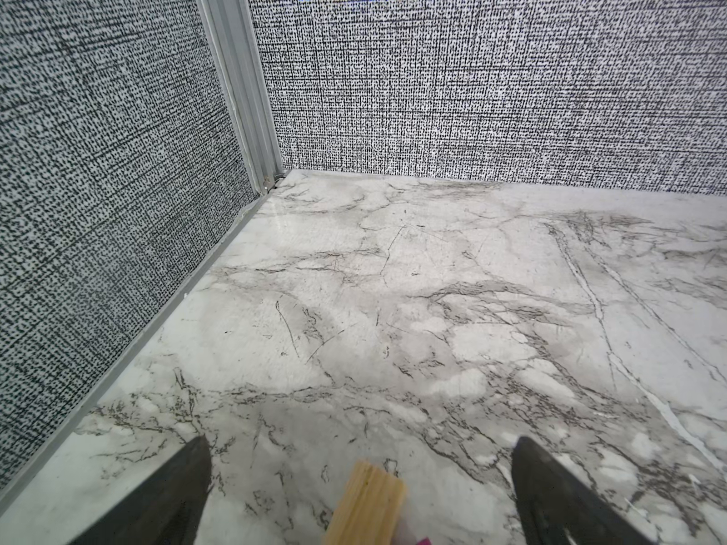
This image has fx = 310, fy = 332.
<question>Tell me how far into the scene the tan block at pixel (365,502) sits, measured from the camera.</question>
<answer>Approx. 0.151 m.</answer>
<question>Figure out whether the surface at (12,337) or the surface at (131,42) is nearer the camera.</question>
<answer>The surface at (12,337).</answer>
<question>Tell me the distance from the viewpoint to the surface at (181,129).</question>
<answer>Approx. 0.349 m.</answer>
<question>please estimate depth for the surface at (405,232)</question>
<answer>Approx. 0.330 m.</answer>
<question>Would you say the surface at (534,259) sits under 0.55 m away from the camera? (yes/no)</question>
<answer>Yes.</answer>
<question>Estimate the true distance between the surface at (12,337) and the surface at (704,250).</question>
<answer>Approx. 0.585 m.</answer>
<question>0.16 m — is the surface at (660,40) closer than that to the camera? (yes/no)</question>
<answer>No.</answer>
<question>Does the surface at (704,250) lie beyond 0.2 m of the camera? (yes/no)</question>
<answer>Yes.</answer>
